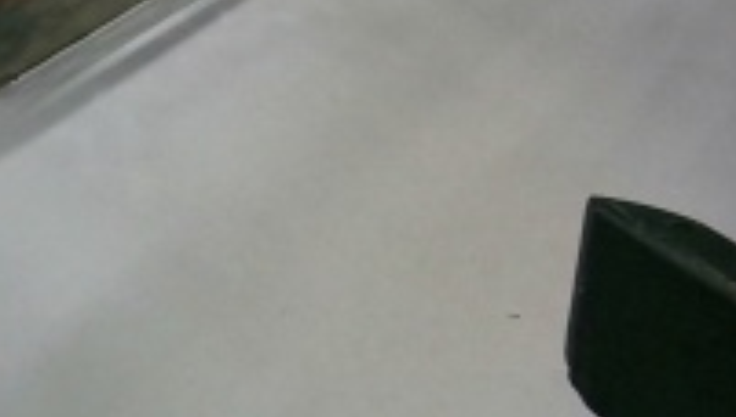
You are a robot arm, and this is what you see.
Q: is the camera less than 3.6 inches away from the spot at pixel 214,374
Yes or no?
A: no
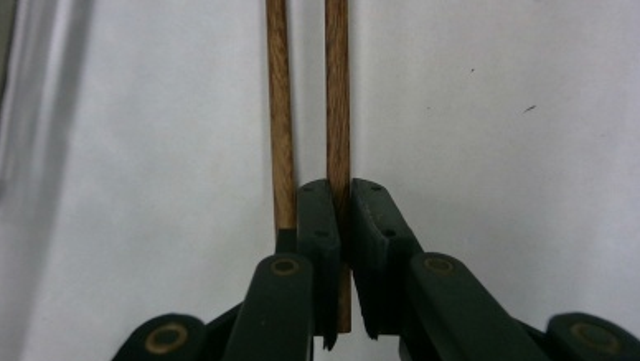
Q: is the camera less than 3 inches away from the spot at pixel 629,150
Yes or no?
A: no
